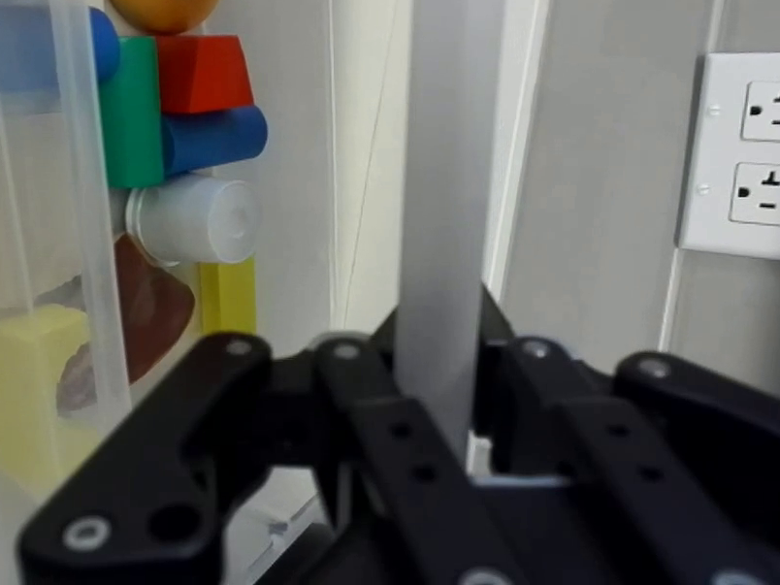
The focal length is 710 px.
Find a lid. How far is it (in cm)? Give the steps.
Location: (454, 129)
Edges: (406, 169), (490, 173)
Apparent size = sqrt((490 - 406)**2 + (173 - 169)**2) = 84 px
Physical size ~ 1.4 cm
Distance from the camera = focal length * physical size / apparent size = 710 * 1.4 / 84 = 11.8 cm
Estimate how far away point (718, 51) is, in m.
0.423
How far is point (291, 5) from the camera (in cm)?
39.8
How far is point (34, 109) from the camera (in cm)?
26.1
